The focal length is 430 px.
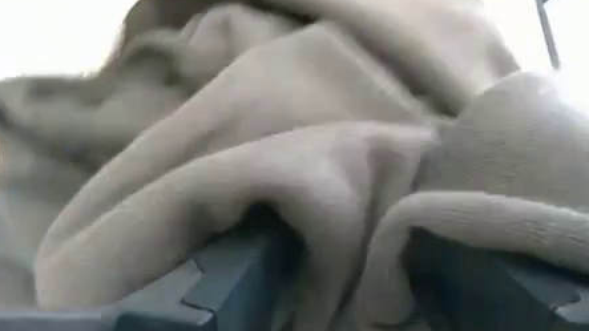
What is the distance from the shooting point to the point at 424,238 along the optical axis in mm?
87

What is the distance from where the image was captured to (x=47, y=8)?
245 millimetres

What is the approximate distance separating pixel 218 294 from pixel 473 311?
0.165 feet

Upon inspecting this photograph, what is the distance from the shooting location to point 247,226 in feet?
0.296

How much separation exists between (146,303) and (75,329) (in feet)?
0.082

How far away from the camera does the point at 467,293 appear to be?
0.085 m

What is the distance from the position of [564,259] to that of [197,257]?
60 millimetres

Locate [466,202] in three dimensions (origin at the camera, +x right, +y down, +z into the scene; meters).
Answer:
(0.030, 0.007, 0.075)

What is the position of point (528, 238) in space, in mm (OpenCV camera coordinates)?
(38, 12, 67)

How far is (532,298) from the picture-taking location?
62 mm

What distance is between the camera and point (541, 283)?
0.205 feet

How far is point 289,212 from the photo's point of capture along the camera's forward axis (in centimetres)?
8.7

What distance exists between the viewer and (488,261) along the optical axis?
0.244ft

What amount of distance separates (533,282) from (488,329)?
18 millimetres

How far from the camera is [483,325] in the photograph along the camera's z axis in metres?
0.079

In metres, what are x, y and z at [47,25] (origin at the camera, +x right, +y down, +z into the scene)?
(-0.136, -0.077, 0.241)
